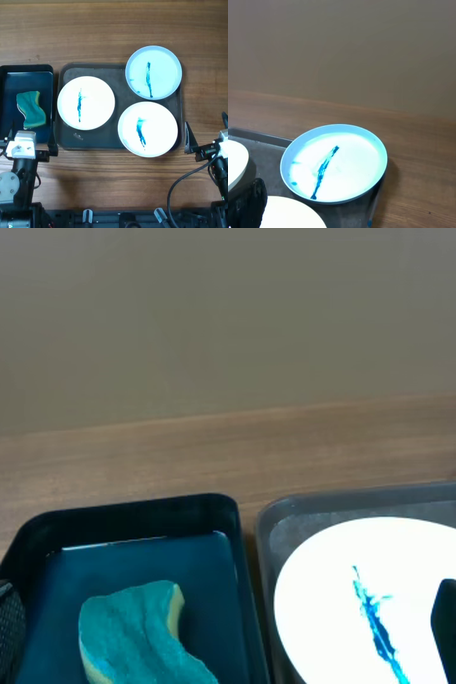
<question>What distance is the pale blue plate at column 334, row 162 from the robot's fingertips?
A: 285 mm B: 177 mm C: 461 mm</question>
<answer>A</answer>
